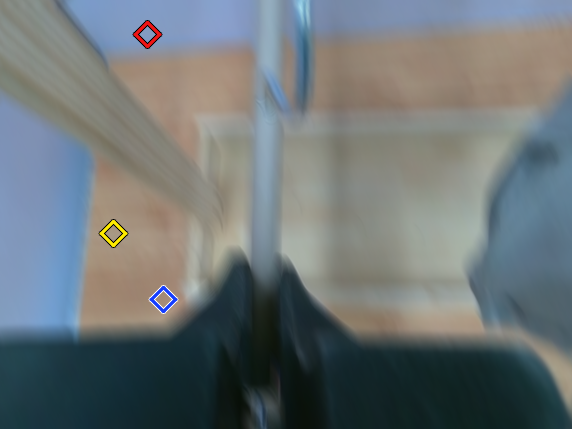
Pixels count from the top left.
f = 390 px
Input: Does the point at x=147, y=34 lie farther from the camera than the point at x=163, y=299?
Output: yes
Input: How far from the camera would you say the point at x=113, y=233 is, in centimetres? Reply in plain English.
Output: 53 cm, roughly.
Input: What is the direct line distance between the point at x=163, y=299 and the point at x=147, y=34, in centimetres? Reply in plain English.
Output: Around 40 cm.
